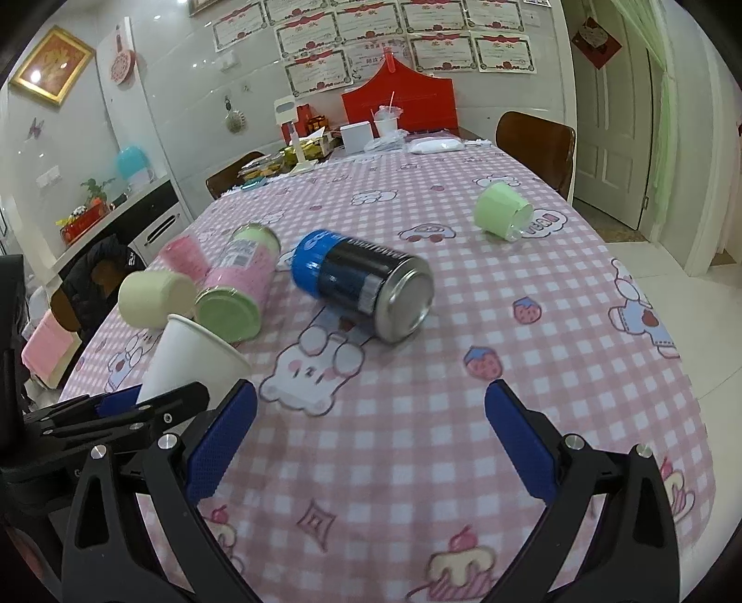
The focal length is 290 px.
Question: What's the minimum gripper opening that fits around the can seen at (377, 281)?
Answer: The width across the can seen at (377, 281) works out to 5.2 cm.

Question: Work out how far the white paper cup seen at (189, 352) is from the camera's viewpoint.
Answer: The distance between the lens and the white paper cup seen at (189, 352) is 14.6 cm.

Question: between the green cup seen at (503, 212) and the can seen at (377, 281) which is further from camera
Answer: Comparing how far the green cup seen at (503, 212) and the can seen at (377, 281) are from the camera, the farther is the green cup.

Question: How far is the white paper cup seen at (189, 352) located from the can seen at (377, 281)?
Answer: The straight-line distance between the white paper cup seen at (189, 352) and the can seen at (377, 281) is 12.7 cm.

